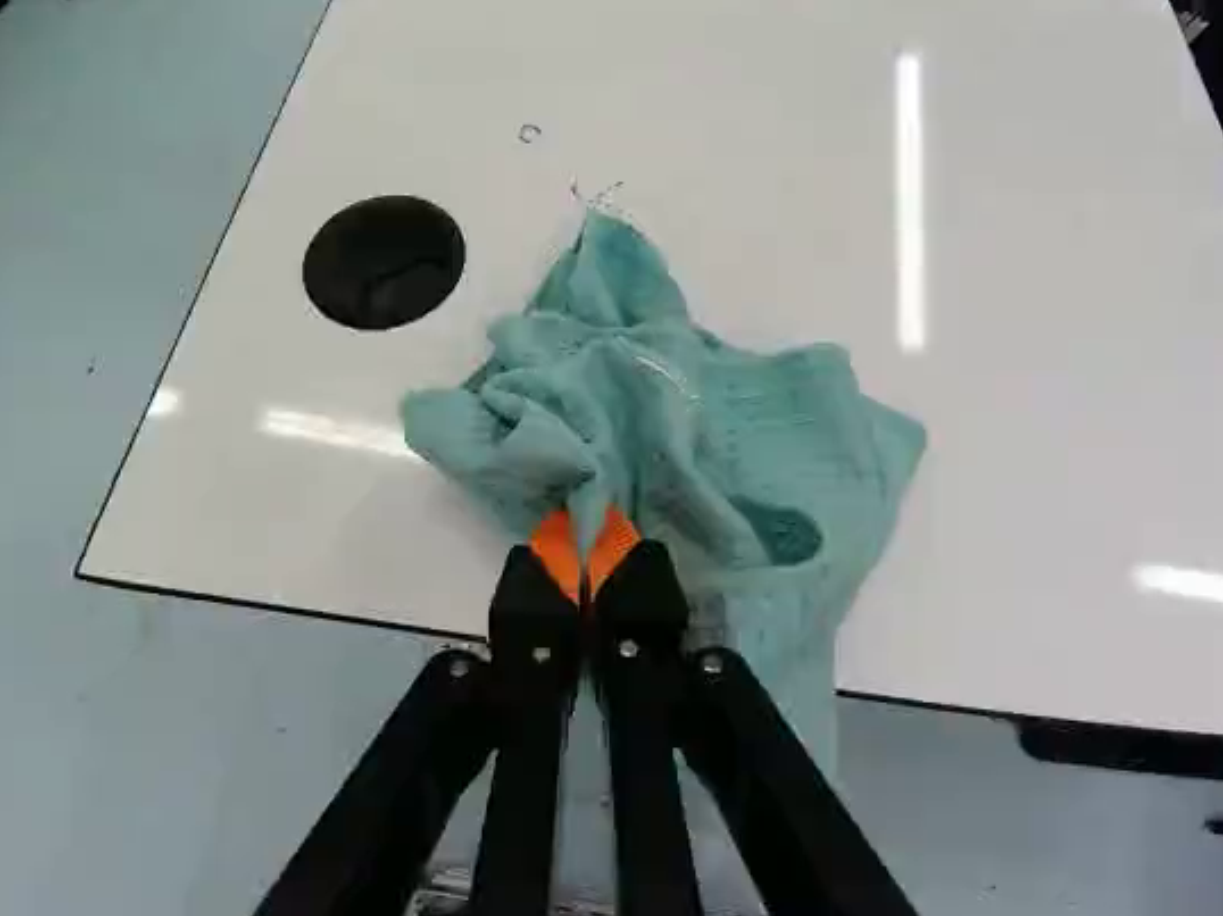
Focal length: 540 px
### Let me know the depth of the black round cap. A rough figure will do. Tell me briefly.
30 centimeters.

### how wide would u say the black round cap is
A rough figure will do. Tell me briefly.
roughly 9 centimeters

